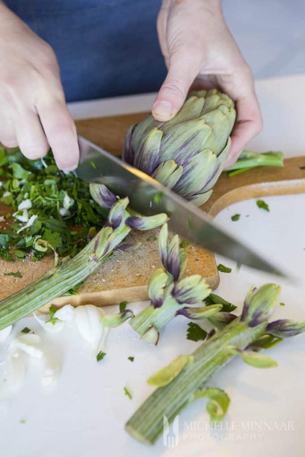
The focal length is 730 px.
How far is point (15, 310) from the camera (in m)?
0.541
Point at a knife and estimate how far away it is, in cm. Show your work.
Pixel: (163, 203)
Edge pixels: (81, 153), (286, 276)
Size in pixels = √((286 - 81)² + (276 - 153)²) = 239 px
Real size ≈ 18.3 cm
Distance from the camera = focal length · real size / size in pixels = 730 · 18.3 / 239 = 55.9 cm
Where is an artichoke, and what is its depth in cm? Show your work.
Pixel: (185, 145)
Edge pixels: (146, 173), (234, 109)
Size in pixels = √((234 - 146)² + (173 - 109)²) = 109 px
Real size ≈ 8.7 cm
Distance from the camera = focal length · real size / size in pixels = 730 · 8.7 / 109 = 58.3 cm
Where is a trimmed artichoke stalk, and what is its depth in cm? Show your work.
Pixel: (168, 294)
Edge pixels: (140, 335), (186, 254)
Size in pixels = √((186 - 140)² + (335 - 254)²) = 93 px
Real size ≈ 6.7 cm
Distance from the camera = focal length · real size / size in pixels = 730 · 6.7 / 93 = 52.6 cm
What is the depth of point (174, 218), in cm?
56.2
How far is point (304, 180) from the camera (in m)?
0.655
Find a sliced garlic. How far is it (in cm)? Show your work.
Pixel: (90, 324)
Edge pixels: (85, 305), (95, 354)
Size in pixels = √((95 - 85)² + (354 - 305)²) = 50 px
Real size ≈ 3.8 cm
Distance from the camera = focal length · real size / size in pixels = 730 · 3.8 / 50 = 55.5 cm
